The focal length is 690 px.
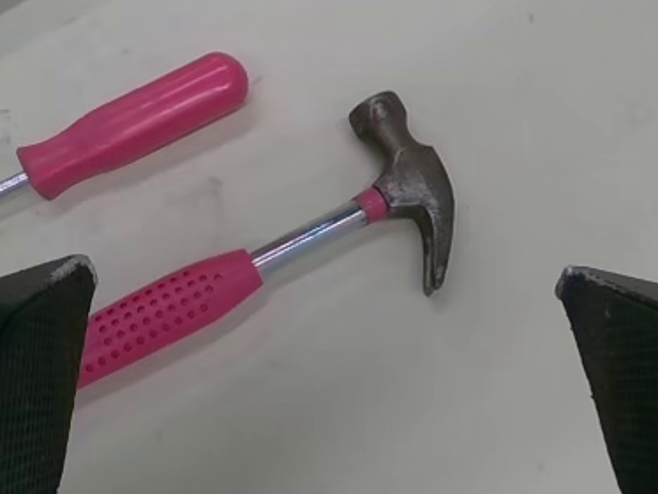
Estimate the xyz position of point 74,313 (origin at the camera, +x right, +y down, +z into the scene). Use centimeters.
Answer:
(-3.4, 0.9, 9.0)

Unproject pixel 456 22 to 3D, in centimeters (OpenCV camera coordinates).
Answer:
(5.1, -9.1, 28.0)

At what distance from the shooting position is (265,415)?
0.232m

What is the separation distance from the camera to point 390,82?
27.0 cm

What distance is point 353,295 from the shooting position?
0.807 feet

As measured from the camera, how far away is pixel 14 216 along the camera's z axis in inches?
9.44

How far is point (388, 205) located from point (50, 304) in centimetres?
17.4

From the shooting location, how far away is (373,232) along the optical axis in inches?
9.95

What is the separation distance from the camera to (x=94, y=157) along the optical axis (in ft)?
0.786

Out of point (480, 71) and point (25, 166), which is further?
point (480, 71)

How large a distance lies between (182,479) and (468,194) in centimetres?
14.2

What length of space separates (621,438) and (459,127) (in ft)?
0.628

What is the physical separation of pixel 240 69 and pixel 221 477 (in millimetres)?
143

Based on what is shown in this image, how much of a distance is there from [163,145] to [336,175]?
6.5cm

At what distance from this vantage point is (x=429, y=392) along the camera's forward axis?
0.240 m

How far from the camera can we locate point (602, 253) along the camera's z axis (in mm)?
259

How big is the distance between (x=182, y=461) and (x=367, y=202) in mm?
108

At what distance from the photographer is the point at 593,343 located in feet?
0.317

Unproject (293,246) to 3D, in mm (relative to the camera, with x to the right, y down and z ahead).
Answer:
(-13, 0, 244)

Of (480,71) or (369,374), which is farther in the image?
(480,71)
